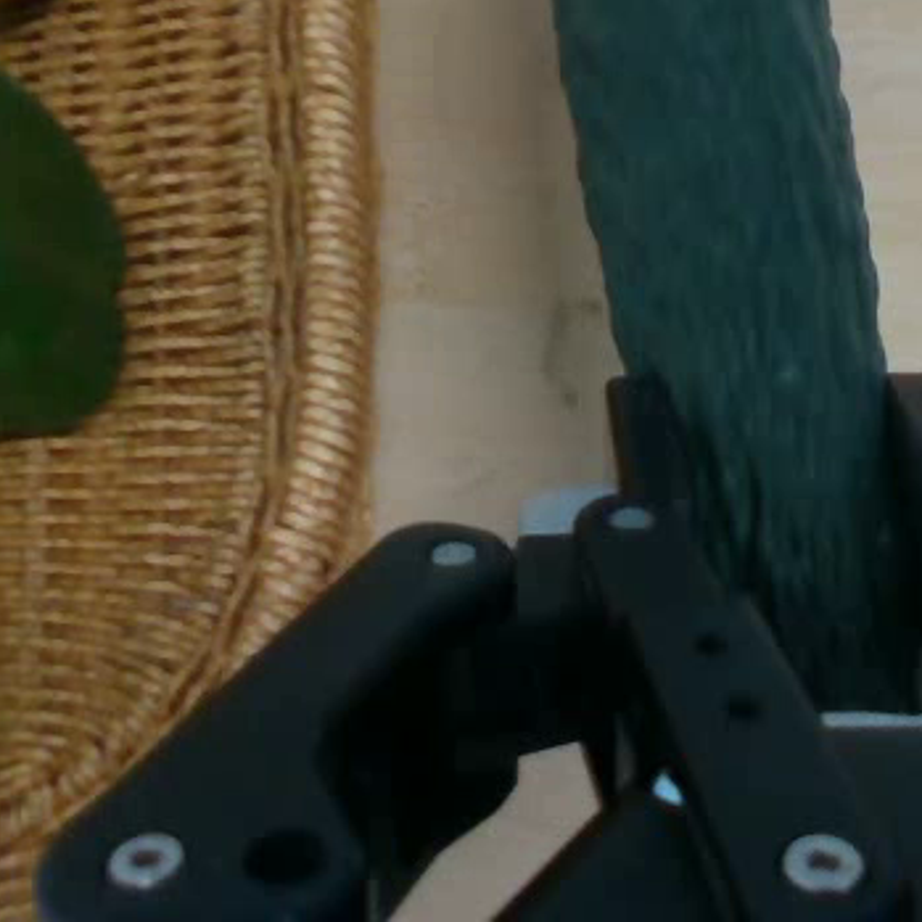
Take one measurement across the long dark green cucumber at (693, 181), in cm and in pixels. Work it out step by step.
True span: about 3.3 cm
Edge pixels: (585, 200), (851, 154)
Span in the image = sqrt((851 - 585)^2 + (200 - 154)^2) = 270 px
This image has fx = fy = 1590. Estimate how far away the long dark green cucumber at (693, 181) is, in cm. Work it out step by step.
Distance = focal length * true span / span in the image = 1590 * 3.3 / 270 = 19.4 cm
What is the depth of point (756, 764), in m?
0.104
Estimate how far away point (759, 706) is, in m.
0.111
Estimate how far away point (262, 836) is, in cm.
10.4
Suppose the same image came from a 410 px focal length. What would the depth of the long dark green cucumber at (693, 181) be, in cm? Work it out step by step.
Distance = focal length * true span / span in the image = 410 * 3.3 / 270 = 5.0 cm
